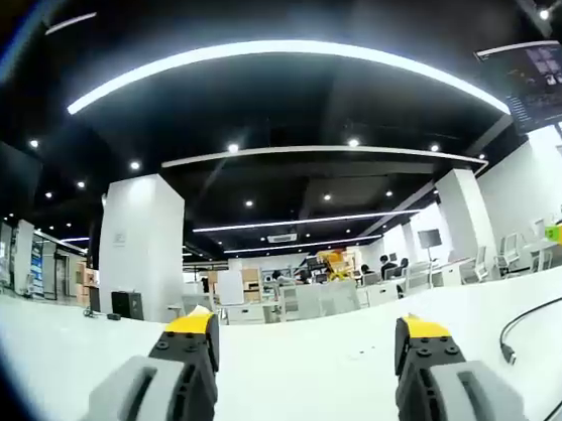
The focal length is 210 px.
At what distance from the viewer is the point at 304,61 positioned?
182.2 cm

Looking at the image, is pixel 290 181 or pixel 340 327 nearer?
pixel 340 327

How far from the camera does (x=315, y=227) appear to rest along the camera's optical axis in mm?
5485

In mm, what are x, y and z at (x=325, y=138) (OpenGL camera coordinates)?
(646, 1083, -3011)

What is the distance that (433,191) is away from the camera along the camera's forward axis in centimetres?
458.4

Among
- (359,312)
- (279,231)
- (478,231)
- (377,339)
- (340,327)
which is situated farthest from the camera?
(279,231)

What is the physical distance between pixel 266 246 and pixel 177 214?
9.357 feet

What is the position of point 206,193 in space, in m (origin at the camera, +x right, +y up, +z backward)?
(-1.520, 0.339, -4.138)

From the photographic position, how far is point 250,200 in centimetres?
450.9

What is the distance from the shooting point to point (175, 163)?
8.936ft

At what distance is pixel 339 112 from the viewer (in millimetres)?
2523

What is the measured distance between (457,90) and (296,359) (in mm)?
3371

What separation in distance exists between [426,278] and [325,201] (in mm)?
3119

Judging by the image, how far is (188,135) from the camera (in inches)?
106.42

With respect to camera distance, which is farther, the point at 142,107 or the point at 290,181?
the point at 290,181

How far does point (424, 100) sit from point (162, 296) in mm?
4381

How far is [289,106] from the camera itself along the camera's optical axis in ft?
7.984

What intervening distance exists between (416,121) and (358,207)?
10.165 feet

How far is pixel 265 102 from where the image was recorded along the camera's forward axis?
2.348 metres

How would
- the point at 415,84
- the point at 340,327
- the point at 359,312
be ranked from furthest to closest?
1. the point at 415,84
2. the point at 359,312
3. the point at 340,327

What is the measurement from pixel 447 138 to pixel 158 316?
5.208 metres

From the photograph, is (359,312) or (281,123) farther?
(281,123)

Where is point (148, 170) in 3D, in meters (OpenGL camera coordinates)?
(-2.223, 0.667, -3.022)
